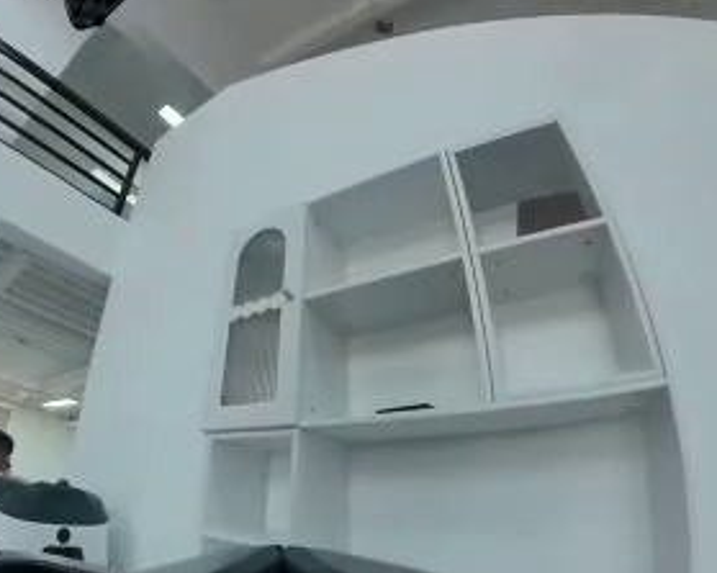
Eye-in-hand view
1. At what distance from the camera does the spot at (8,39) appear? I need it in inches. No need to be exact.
76
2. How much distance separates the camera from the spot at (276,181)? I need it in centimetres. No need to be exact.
163
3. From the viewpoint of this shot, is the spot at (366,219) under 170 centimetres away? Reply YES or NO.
YES
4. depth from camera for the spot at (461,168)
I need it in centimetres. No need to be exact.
96
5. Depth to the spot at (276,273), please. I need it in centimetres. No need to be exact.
100
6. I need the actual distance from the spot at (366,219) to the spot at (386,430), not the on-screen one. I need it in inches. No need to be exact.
24
